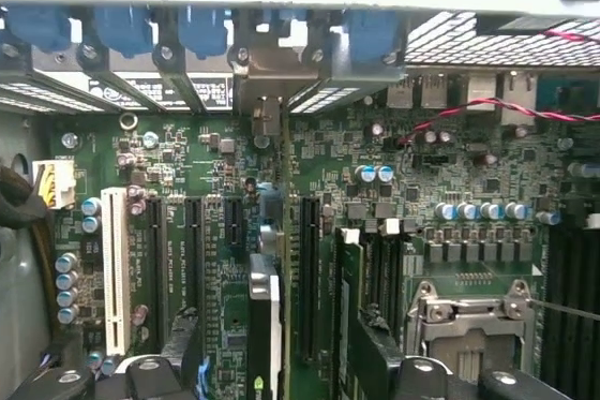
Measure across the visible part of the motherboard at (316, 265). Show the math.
Real span ≈ 27.0 cm
Opposite edges: (59, 293), (546, 241)
Span in the image = √((546 - 59)² + (293 - 241)²) = 490 px
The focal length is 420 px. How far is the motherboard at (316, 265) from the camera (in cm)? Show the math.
Distance from the camera = focal length × real span / span in the image = 420 × 27.0 / 490 = 23.1 cm
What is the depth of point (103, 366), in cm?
22.4
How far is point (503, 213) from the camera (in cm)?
23.3
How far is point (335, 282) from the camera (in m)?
0.232
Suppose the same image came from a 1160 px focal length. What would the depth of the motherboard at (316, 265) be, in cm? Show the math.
Distance from the camera = focal length × real span / span in the image = 1160 × 27.0 / 490 = 63.9 cm
